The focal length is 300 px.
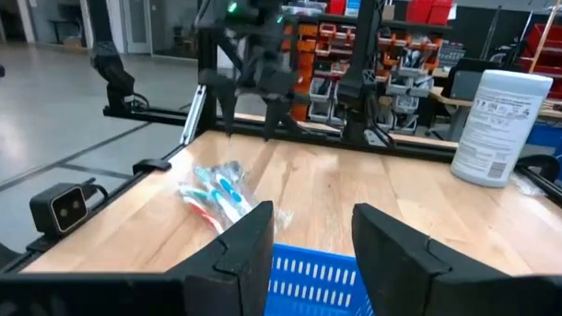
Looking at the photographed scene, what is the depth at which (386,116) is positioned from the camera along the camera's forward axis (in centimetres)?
224.8

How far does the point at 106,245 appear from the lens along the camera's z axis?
1.112 ft

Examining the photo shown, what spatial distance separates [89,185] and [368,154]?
548 mm

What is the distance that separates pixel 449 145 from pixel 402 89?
4.733ft

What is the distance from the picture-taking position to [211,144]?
65.8 centimetres

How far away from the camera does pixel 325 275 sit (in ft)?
0.908

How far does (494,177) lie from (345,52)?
1.962 meters

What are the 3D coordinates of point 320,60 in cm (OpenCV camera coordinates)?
(31.7, -79.0, 241.5)

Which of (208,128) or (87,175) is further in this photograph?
(87,175)

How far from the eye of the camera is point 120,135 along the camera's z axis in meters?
2.912

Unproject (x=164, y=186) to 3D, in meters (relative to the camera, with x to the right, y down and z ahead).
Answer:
(-0.185, 0.046, 0.472)

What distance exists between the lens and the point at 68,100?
150.94 inches

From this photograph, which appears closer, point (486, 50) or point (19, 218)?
point (19, 218)

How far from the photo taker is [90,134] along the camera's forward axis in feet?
9.475

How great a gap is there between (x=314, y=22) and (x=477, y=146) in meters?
2.074

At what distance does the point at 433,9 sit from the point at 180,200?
2.126m

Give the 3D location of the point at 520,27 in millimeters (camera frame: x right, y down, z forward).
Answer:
(2855, -1562, 3520)

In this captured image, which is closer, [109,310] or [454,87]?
[109,310]

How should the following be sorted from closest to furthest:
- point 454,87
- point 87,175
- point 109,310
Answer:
point 109,310, point 454,87, point 87,175

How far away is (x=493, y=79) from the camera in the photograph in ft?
1.758

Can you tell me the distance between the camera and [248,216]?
90 mm

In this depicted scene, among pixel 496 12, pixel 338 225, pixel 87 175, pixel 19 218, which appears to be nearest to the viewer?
pixel 338 225

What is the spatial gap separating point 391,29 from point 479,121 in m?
1.706
